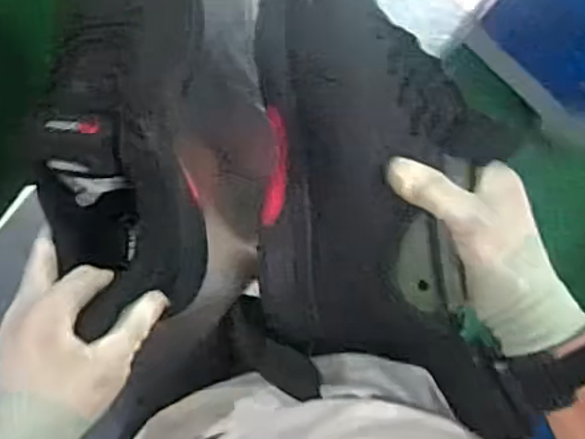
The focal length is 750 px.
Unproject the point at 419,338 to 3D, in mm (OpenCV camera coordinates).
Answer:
(86, 80, 534)

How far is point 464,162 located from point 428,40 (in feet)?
0.905

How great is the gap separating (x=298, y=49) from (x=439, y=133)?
11.2 centimetres

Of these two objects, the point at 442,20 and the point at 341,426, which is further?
the point at 442,20

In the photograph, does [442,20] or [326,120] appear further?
[442,20]

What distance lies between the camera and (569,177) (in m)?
1.369

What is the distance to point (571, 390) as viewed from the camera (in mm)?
496

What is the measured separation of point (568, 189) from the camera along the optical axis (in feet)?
4.580

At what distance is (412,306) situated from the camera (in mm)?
528

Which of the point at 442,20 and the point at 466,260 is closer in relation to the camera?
the point at 466,260

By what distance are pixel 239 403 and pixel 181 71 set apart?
0.252 metres

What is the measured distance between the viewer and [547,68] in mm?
1212

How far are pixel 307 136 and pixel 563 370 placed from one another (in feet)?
0.728

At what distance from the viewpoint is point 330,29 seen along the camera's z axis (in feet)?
1.684

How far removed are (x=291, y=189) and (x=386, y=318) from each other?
111mm

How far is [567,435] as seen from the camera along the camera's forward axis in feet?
1.650

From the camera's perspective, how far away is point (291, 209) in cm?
53.8

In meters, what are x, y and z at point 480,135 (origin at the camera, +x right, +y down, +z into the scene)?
(0.346, -0.159, 1.416)

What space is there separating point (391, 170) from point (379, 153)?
19 millimetres

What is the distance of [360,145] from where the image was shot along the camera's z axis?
516mm

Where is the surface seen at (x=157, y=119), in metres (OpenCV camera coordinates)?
(-0.096, -0.072, 0.523)
